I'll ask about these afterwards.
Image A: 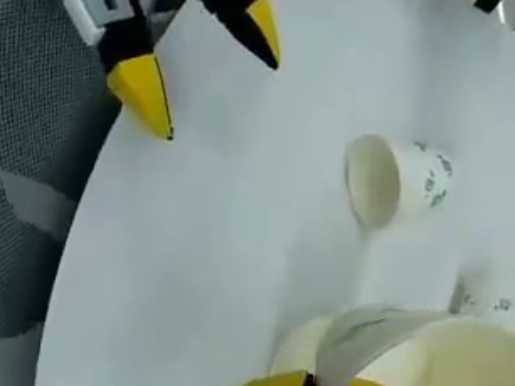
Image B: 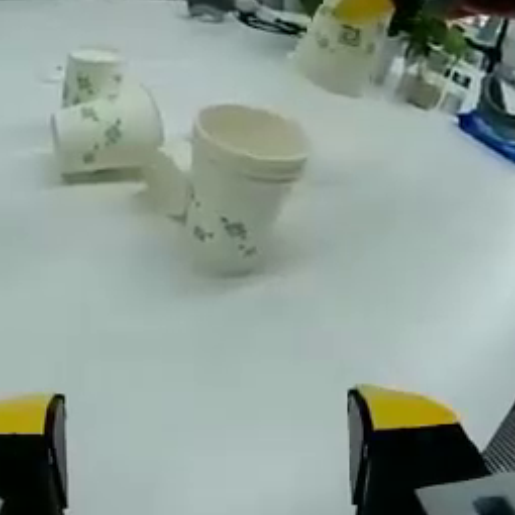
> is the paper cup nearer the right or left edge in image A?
right
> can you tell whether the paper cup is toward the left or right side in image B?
left
